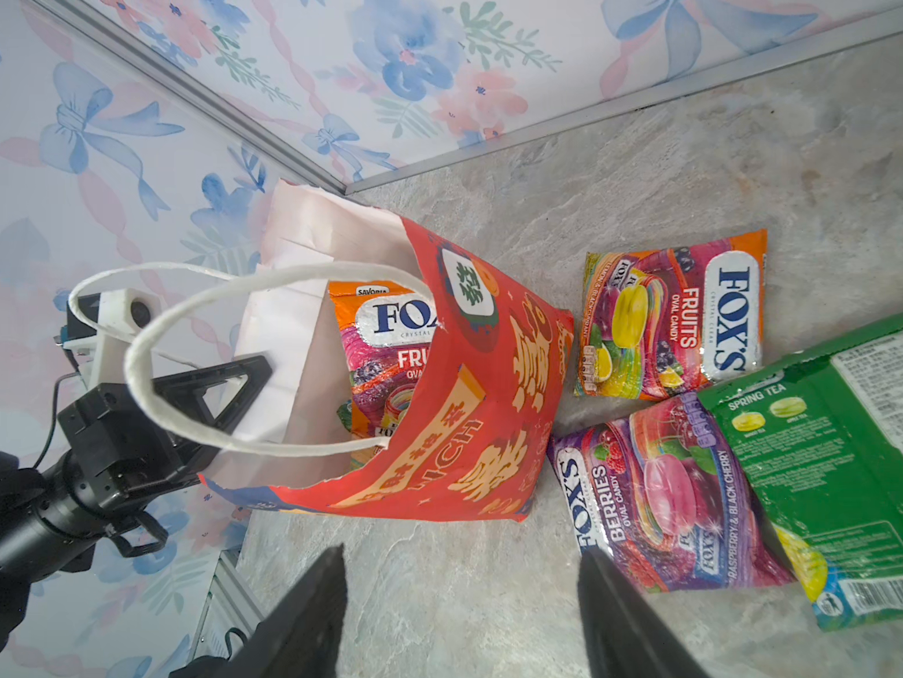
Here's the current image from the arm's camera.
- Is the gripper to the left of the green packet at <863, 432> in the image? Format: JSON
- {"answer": true}
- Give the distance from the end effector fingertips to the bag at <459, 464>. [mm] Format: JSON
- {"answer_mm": 129}
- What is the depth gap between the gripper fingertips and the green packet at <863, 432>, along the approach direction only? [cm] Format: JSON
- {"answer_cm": 12.1}
